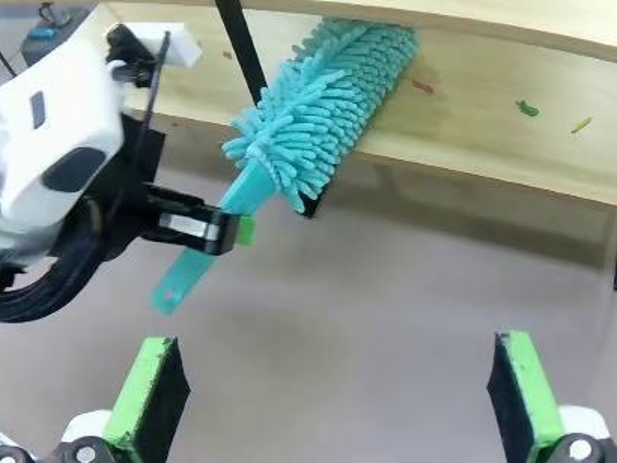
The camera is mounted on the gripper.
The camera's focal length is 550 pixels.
Say how much deeper point 85,369 sits than point 565,146. [inches] Answer in a sentence.
Behind point 565,146, at a greater camera distance, sits point 85,369, by 6.5 inches.

Say how much deeper point 243,277 sits than point 384,62. [inches] Answer in a sentence.
Behind point 384,62, at a greater camera distance, sits point 243,277, by 6.3 inches.

Say how much deeper point 440,256 sits than point 265,121. [inches] Answer in a sentence.
Behind point 265,121, at a greater camera distance, sits point 440,256, by 7.8 inches.

Camera distance of point 446,211? [inches] Answer in a sentence.
The range from the camera to point 446,211 is 25.8 inches.

I'm wondering how far point 384,62 is from point 243,277. [inches] Answer in a sentence.
The segment joining point 243,277 and point 384,62 has a length of 12.3 inches.

What distance separates point 265,121 from point 446,211? [inches] Answer in a sentence.
Taking depth into account, point 265,121 and point 446,211 are 12.1 inches apart.

Can you estimate how far point 565,146 is from point 85,369? [inches] Answer in a sentence.
distance from point 85,369 to point 565,146 is roughly 24.2 inches

